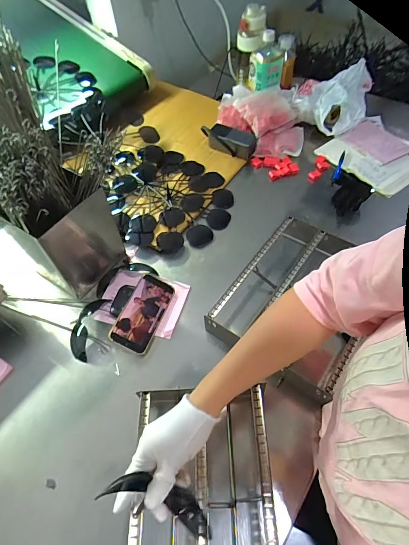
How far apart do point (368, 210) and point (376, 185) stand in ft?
0.252

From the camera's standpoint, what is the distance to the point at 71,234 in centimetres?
73.6

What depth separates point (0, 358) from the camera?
0.625 m

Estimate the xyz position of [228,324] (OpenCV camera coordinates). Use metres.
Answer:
(0.051, 0.113, 0.704)

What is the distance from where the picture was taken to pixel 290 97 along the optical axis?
3.238ft

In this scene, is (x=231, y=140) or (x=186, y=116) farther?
(x=186, y=116)

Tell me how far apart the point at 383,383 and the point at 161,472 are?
0.260 meters

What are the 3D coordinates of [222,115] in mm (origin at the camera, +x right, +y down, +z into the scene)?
(53, -472, 979)

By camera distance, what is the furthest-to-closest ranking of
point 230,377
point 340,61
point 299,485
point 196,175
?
point 340,61 → point 196,175 → point 299,485 → point 230,377

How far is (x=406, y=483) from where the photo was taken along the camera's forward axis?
0.905ft

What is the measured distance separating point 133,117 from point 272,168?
17.65 inches

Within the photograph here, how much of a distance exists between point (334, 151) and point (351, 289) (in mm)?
687

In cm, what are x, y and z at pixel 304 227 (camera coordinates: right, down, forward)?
(21.5, -9.7, 70.6)

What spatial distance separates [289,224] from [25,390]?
619mm

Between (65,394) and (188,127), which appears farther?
(188,127)

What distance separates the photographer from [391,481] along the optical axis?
0.288m

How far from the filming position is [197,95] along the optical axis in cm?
105.1

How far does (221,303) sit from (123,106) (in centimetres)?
77.2

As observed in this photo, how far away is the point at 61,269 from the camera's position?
62.2cm

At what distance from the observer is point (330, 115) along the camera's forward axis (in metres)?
0.990

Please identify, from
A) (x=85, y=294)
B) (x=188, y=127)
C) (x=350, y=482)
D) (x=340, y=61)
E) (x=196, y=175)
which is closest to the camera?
(x=350, y=482)

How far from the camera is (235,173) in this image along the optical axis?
36.09 inches

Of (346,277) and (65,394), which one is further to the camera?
(65,394)
